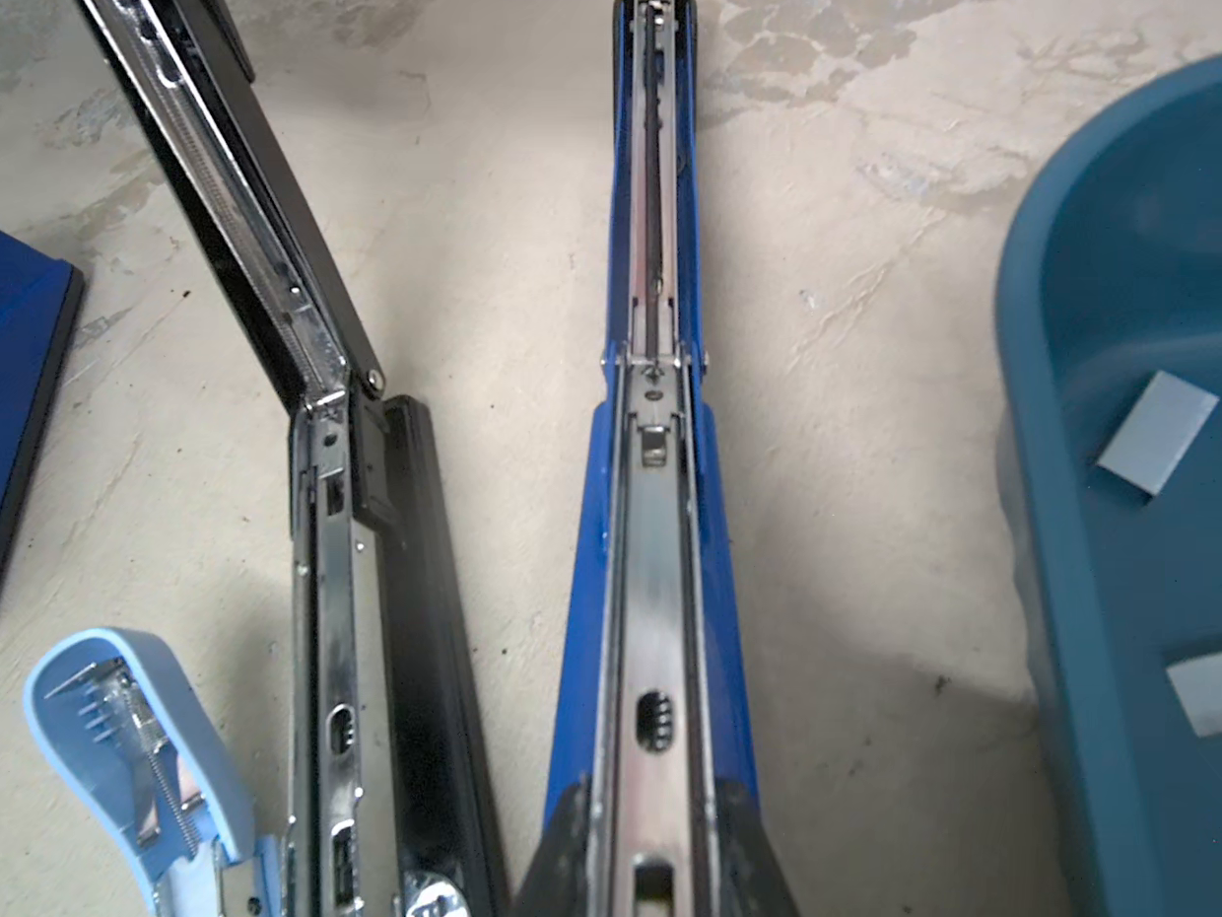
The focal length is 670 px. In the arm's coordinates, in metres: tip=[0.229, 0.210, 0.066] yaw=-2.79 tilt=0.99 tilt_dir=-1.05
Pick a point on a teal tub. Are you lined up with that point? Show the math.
Teal tub: pixel (1198, 205)
Where the gripper would land if it went straight down: (643, 830)
Gap right in the picture ≈ 0.107 m
Gap up in the picture ≈ 0.097 m
Picture right, in the arm's axes = (cos(yaw), sin(yaw)) = (cos(-2.79), sin(-2.79)) = (-0.939, -0.344)
Picture up, in the arm's axes = (-sin(yaw), cos(yaw)) = (0.344, -0.939)
Move = gap right * picture right + gap up * picture up = 0.107 * (-0.939, -0.344) + 0.097 * (0.344, -0.939) = (-0.067, -0.128) m
New position = tip + move = (0.229, 0.210) + (-0.067, -0.128) = (0.162, 0.082) m
Distance to move = sqrt((-0.067)^2 + (-0.128)^2) = 0.144 m
Lined up (within 0.02 m)? 0.144 >= 0.02, so no
